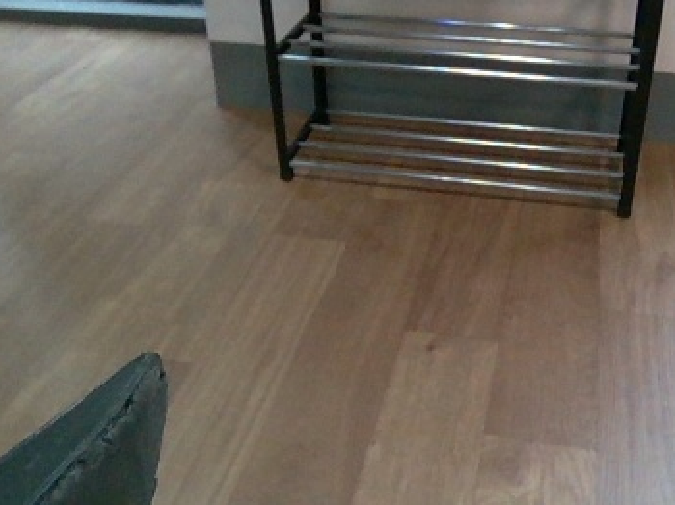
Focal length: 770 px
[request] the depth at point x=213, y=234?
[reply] Somewhere near 104.8 centimeters.
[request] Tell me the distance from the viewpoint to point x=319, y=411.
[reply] That's 78.0 centimeters.
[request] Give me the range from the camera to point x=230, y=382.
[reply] It's about 82.2 centimeters away.
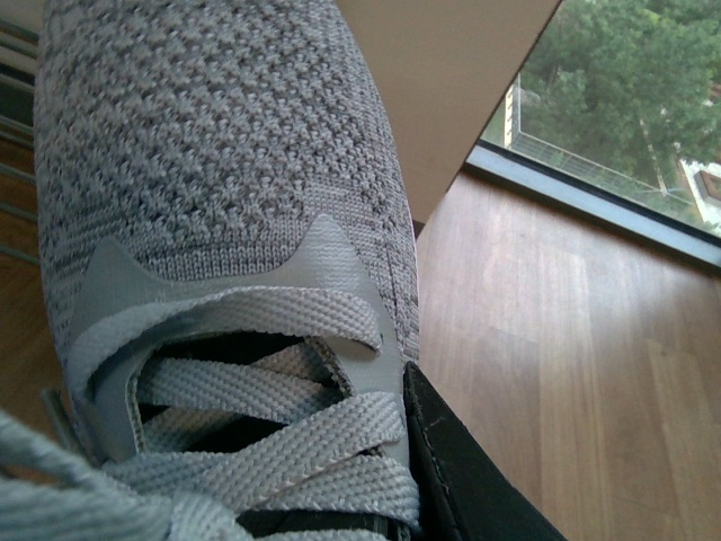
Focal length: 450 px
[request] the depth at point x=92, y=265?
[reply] Somewhere near 8.2 centimeters.
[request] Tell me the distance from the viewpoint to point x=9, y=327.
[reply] That's 56.2 centimeters.
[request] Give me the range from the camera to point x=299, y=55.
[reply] It's about 9.5 centimeters away.
